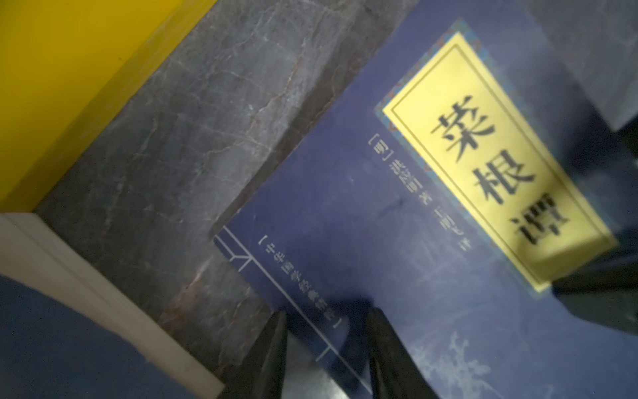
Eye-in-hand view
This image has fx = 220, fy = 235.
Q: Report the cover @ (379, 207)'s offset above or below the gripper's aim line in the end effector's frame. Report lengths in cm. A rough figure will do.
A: up: 4
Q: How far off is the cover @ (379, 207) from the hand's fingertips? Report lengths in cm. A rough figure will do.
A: 5
